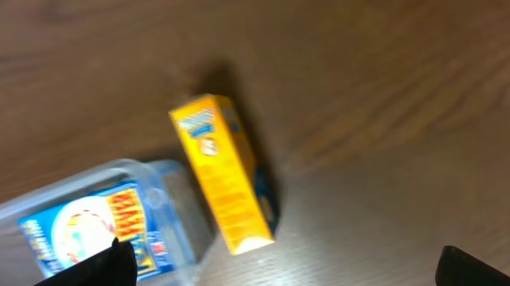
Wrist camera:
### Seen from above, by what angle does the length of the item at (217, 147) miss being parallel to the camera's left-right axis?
67°

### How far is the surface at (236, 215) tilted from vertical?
89°

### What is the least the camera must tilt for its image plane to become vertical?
79°

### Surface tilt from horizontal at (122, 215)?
0°

